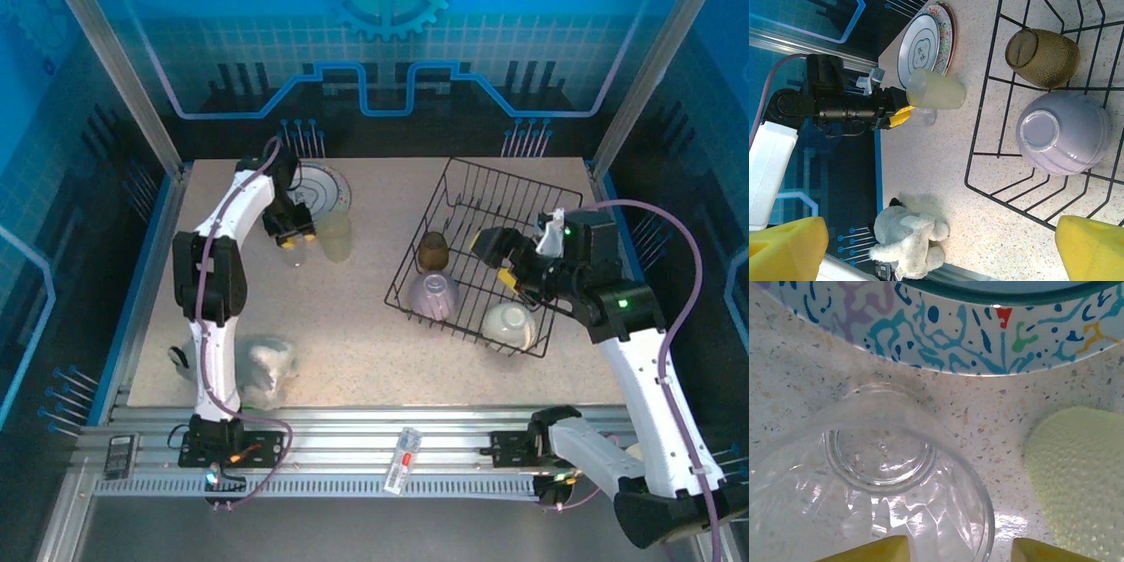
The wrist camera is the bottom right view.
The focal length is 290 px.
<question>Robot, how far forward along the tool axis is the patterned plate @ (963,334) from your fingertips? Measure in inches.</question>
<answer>~2.3 in.</answer>
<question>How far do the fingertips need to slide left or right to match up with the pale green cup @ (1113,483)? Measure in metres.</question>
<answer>Right by 0.050 m.</answer>
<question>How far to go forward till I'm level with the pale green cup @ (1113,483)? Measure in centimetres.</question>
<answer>~1.3 cm.</answer>
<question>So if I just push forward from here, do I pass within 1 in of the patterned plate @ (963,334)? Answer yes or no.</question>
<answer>No.</answer>
